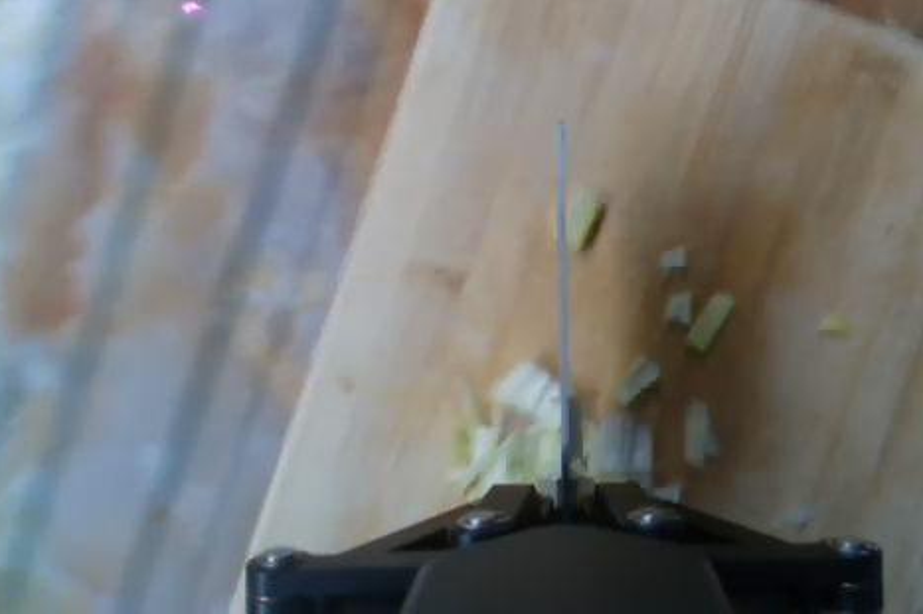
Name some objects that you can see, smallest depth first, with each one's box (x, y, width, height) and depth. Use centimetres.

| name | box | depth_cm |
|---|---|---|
| chopped green vegetable piece | [565, 190, 40, 63] | 30.1 |
| chopped green vegetable piece | [453, 424, 19, 44] | 30.5 |
| chopped green vegetable piece | [490, 361, 67, 54] | 30.5 |
| chopped green vegetable piece | [660, 247, 28, 33] | 30.5 |
| chopped green vegetable piece | [664, 290, 30, 38] | 30.6 |
| chopped green vegetable piece | [686, 292, 49, 63] | 30.8 |
| chopped green vegetable piece | [619, 355, 41, 52] | 30.8 |
| chopped green vegetable piece | [589, 413, 45, 67] | 31.0 |
| chopped green vegetable piece | [629, 424, 25, 52] | 31.1 |
| chopped green vegetable piece | [684, 403, 26, 65] | 31.2 |
| chopped green vegetable piece | [818, 314, 34, 24] | 31.2 |

